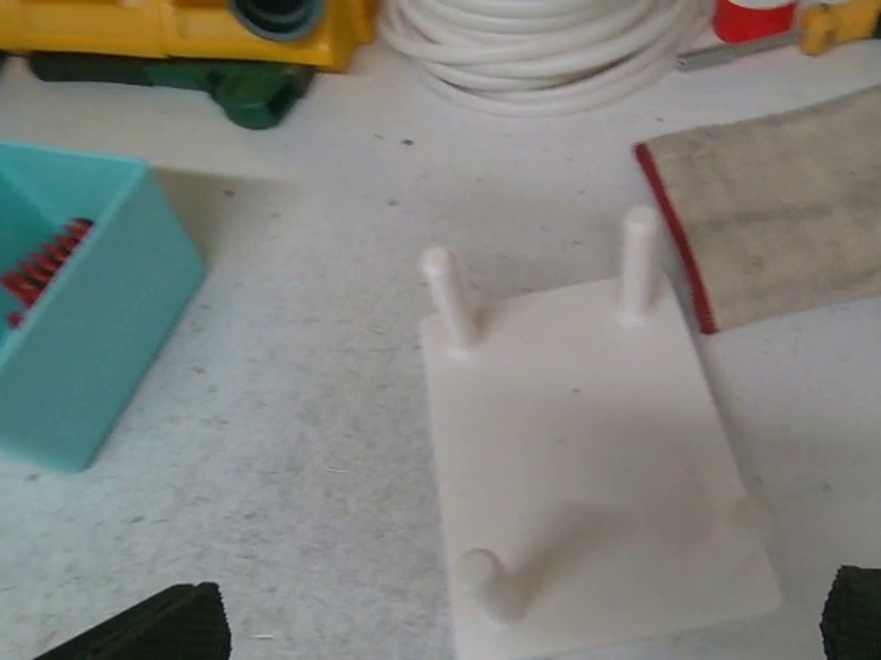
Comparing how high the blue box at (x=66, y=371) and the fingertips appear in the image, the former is higher.
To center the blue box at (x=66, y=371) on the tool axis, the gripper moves 8.1 inches to the left and 2.0 inches down.
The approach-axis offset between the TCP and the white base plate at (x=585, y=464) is 5.8 inches.
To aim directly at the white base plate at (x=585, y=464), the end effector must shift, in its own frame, down.
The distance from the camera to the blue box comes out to 11.4 inches.
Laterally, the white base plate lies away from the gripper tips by 1.1 inches to the right.
